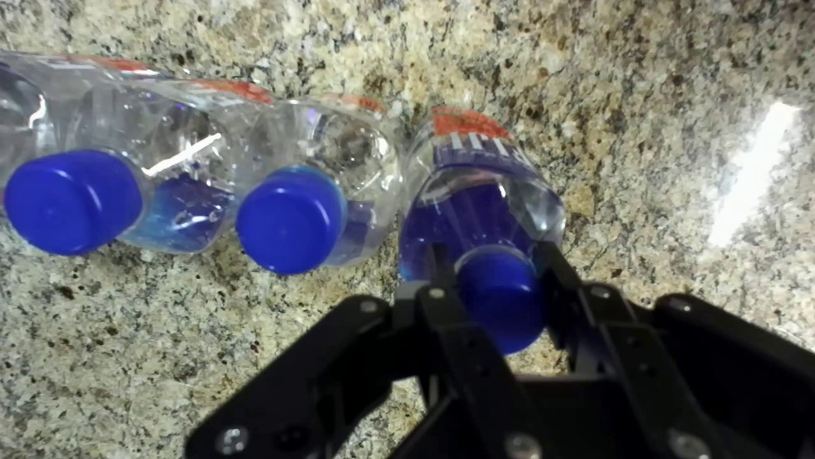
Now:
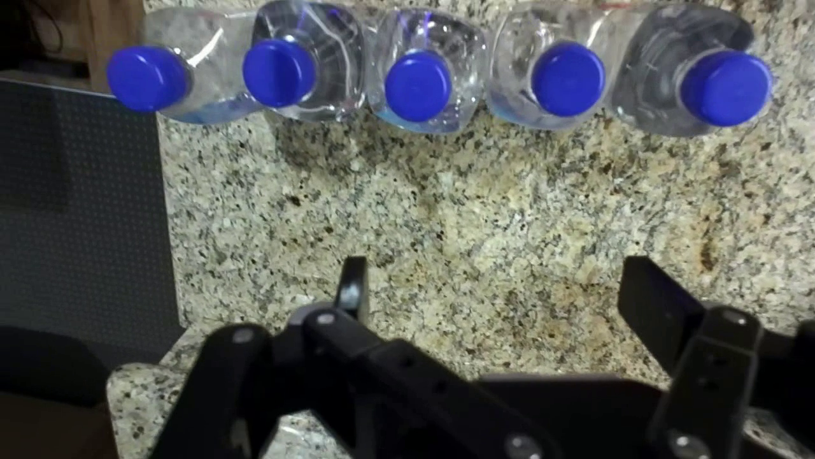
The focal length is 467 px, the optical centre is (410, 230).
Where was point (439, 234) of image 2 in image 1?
[254, 345]
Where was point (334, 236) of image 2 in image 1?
[119, 339]
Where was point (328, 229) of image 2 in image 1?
[111, 330]
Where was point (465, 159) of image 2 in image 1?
hidden
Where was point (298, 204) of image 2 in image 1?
[70, 296]
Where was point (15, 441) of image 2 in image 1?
out of view
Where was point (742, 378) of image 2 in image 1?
on the gripper
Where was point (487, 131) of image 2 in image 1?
hidden
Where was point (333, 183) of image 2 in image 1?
[118, 274]
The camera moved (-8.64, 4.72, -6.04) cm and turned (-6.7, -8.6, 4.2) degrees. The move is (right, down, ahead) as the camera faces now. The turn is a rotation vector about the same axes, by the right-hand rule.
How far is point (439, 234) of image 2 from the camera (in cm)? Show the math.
In image 1: (254, 345)
Lens distortion: small
With the camera's turn undone = (254, 345) rotated by (6.7, 8.6, -4.2) degrees = (338, 293)
Shift in x = 338 − 439 = -101 px
Pixels from centre = 338 − 410 = -72 px
Depth = (focal length × move right − pixels from centre × move ahead) ÷ shift = (467 × (-8.64) − (-72) × (-6.04)) ÷ (-101) = (-4034.88 − 434.88) ÷ (-101) = -4469.76 ÷ (-101) = 44.3 cm
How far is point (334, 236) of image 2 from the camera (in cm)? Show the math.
In image 1: (119, 339)
Lens distortion: small
With the camera's turn undone = (119, 339) rotated by (6.7, 8.6, -4.2) degrees = (219, 293)
Shift in x = 219 − 334 = -115 px
Pixels from centre = 219 − 410 = -191 px
Depth = (focal length × move right − pixels from centre × move ahead) ÷ shift = (467 × (-8.64) − (-191) × (-6.04)) ÷ (-115) = (-4034.88 − 1153.64) ÷ (-115) = -5188.52 ÷ (-115) = 45.1 cm
